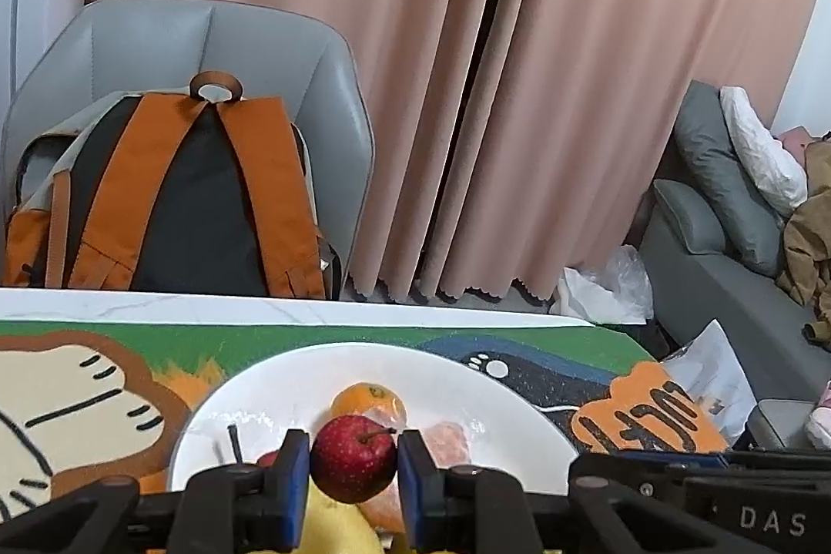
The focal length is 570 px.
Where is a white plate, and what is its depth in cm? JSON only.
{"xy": [291, 390], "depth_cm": 29.0}
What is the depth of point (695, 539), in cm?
7.2
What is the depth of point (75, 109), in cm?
61.3
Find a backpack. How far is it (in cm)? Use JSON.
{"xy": [162, 191], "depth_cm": 56.9}
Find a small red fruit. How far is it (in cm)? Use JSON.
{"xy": [355, 448], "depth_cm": 13.4}
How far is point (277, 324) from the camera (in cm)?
38.6
